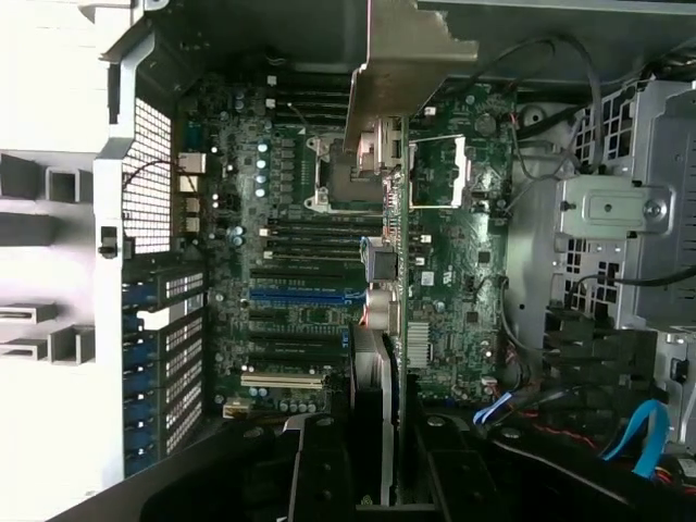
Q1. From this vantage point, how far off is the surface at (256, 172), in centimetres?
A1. approximately 39.9 centimetres

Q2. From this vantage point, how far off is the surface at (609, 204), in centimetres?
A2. approximately 32.7 centimetres

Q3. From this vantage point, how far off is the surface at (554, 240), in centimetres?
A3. approximately 42.3 centimetres

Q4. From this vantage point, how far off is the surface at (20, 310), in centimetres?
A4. approximately 39.8 centimetres

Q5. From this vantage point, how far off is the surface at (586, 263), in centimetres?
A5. approximately 38.3 centimetres

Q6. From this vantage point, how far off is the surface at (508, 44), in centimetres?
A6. approximately 31.7 centimetres

